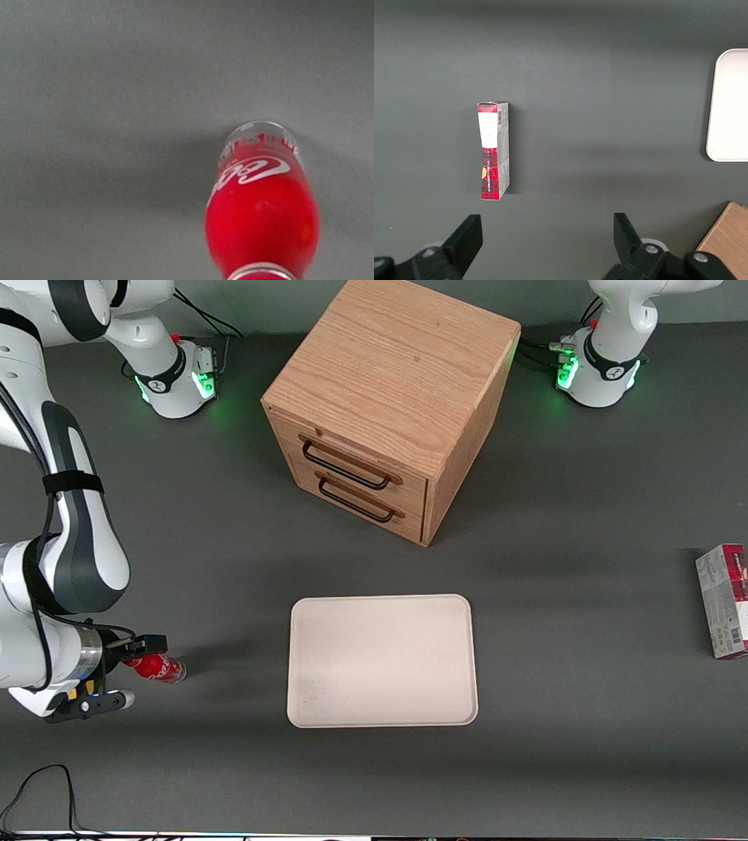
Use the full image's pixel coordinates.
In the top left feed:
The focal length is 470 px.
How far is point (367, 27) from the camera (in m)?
0.285
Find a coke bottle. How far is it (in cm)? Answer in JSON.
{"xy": [262, 260], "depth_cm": 16.3}
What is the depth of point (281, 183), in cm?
19.0
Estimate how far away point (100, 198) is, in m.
0.326
